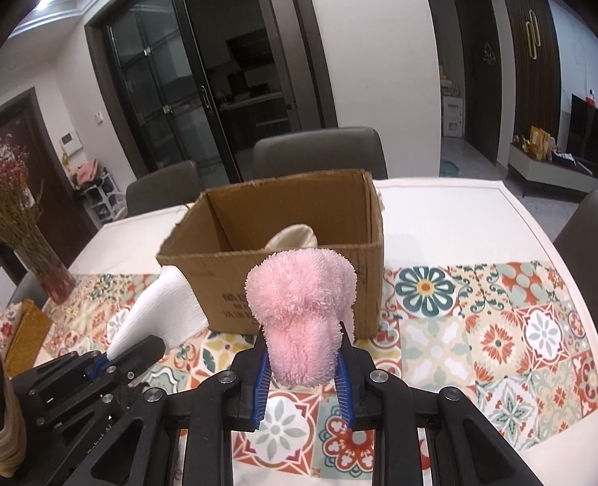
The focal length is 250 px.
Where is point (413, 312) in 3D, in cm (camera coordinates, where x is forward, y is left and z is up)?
(29.0, -15.0, -8.8)

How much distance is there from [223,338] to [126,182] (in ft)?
6.63

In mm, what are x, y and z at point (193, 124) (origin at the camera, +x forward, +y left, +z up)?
(1462, 721, 831)

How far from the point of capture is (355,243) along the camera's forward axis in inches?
14.13

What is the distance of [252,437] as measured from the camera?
208mm

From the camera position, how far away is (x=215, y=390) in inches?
2.61

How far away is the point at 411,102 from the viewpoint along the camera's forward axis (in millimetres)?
1070

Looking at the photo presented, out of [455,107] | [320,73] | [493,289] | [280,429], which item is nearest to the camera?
[280,429]

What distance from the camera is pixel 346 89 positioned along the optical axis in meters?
1.11

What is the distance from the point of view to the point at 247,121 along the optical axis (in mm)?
3120

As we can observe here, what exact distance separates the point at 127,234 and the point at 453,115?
3.65 metres

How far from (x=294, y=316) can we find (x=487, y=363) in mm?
278

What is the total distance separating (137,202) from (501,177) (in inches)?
113.47

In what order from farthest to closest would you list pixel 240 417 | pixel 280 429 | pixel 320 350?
1. pixel 280 429
2. pixel 320 350
3. pixel 240 417

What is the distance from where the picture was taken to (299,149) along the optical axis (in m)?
0.65

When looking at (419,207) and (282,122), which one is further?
(282,122)

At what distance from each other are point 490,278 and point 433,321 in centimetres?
13.2

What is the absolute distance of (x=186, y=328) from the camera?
15.5cm

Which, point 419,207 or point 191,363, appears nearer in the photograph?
point 191,363

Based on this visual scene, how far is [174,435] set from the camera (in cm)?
5.6

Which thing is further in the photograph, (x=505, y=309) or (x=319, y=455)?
(x=505, y=309)

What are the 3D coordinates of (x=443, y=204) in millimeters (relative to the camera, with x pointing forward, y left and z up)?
(457, -302, 87)

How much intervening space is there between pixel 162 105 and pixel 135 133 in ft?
1.17
